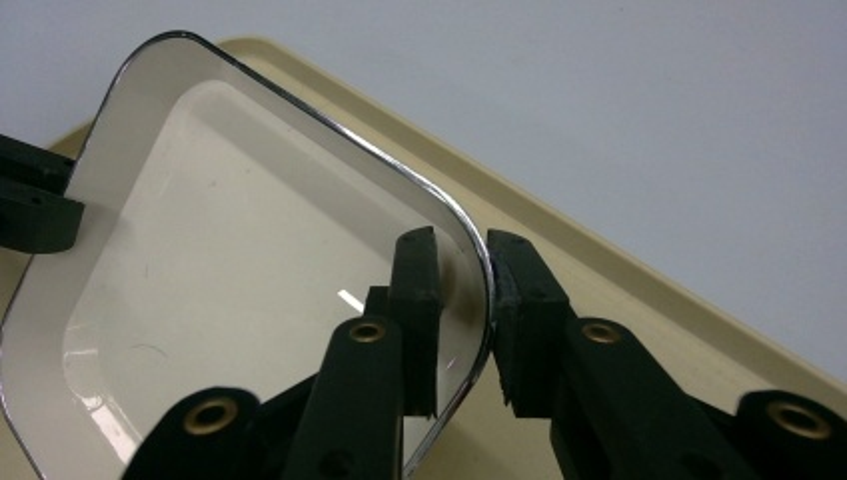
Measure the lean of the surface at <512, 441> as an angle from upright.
89°

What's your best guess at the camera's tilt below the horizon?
59°

